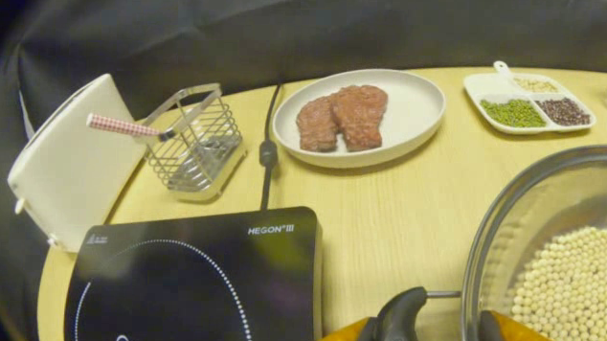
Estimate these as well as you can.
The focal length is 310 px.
Let me know the depth of the white plate at pixel [414, 114]. Tell me briefly.
Answer: Estimated at 38.1 centimeters.
Let me know the depth of the wooden table at pixel [395, 224]. Tell me briefly.
Answer: Estimated at 26.3 centimeters.
Let me know the depth of the induction cooktop at pixel [188, 301]. Tell me briefly.
Answer: Estimated at 19.4 centimeters.
Let me know the depth of the divided dish at pixel [528, 109]. Tell me briefly.
Answer: Estimated at 31.8 centimeters.
Let me know the depth of the point at [400, 182]. Tell me briefly.
Answer: Estimated at 30.1 centimeters.
Let me know the depth of the point at [500, 297]. Tell me briefly.
Answer: Estimated at 14.8 centimeters.
How much is the distance from the wooden table at pixel [395, 224] to the white plate at pixel [414, 114]? Tell me briefly.
Answer: It comes to 19.5 centimeters.
